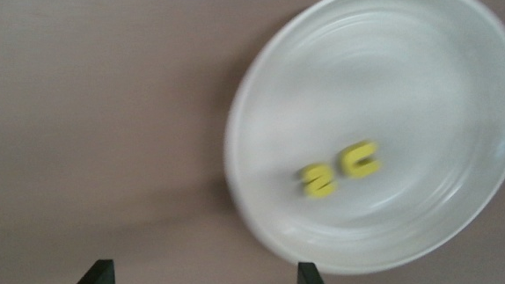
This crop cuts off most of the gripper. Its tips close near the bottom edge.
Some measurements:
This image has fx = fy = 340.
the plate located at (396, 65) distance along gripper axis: 0.07 m
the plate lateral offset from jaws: right: 0.12 m
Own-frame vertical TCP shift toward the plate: up
